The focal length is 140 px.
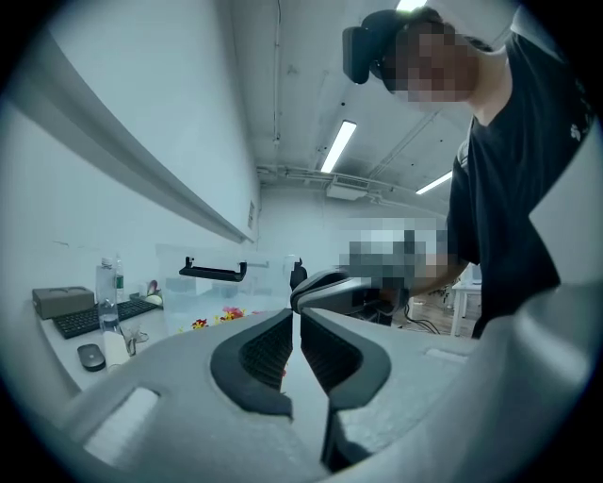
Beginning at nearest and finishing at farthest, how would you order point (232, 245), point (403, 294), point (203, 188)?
1. point (403, 294)
2. point (203, 188)
3. point (232, 245)

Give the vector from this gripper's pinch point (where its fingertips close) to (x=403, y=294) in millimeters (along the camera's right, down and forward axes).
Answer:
(130, 21, 44)

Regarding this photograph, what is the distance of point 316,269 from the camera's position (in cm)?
359.1

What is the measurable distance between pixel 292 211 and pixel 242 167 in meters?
1.932

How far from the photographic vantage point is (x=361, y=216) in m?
3.959

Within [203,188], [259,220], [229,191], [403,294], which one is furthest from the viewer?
[259,220]

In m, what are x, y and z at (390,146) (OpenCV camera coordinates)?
(1.983, -1.973, 2.437)

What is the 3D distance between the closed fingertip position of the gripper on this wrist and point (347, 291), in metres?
0.058

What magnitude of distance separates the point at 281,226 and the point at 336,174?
1.895 metres

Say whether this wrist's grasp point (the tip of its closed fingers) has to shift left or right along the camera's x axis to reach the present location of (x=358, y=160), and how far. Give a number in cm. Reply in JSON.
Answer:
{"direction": "right", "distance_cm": 143.9}

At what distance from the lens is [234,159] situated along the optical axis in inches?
64.49

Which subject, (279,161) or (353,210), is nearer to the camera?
(279,161)

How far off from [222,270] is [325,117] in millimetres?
2747

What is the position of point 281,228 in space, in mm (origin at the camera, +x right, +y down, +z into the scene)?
(-452, -244, 3673)

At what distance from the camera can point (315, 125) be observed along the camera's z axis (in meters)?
2.151

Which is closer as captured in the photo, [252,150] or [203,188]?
[203,188]

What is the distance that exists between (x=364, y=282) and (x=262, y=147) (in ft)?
9.953

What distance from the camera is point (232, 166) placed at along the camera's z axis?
161.8 cm

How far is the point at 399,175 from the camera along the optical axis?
3520mm

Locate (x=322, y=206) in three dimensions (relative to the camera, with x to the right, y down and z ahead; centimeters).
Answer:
(67.5, -89.7, 388.8)

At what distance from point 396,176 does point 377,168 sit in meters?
1.057

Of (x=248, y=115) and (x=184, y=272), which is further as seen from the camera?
(x=248, y=115)

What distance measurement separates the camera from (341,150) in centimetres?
209.5

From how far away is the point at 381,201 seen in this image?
362.3cm

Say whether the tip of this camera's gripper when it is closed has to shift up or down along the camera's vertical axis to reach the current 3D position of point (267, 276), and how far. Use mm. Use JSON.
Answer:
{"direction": "down", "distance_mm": 41}

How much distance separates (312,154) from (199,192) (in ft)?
8.394

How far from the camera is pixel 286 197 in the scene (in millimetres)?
3824
